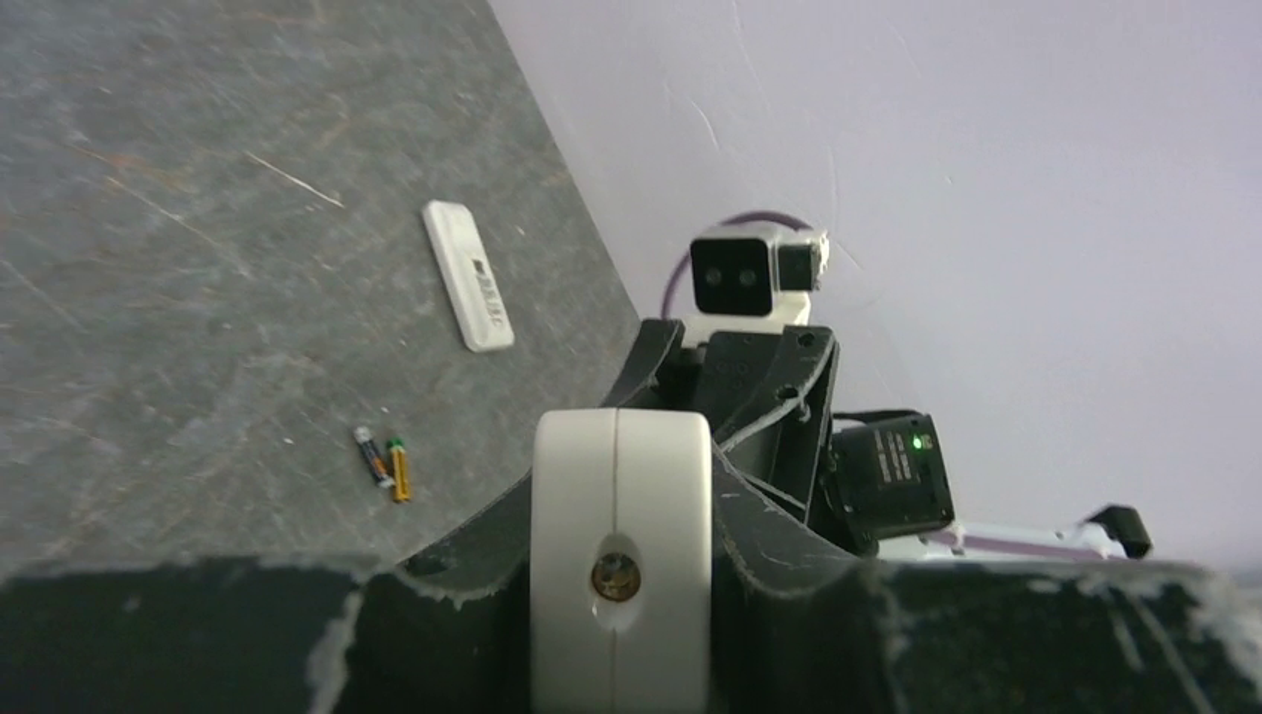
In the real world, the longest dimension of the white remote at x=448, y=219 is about five inches.
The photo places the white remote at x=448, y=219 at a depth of twenty-one inches.
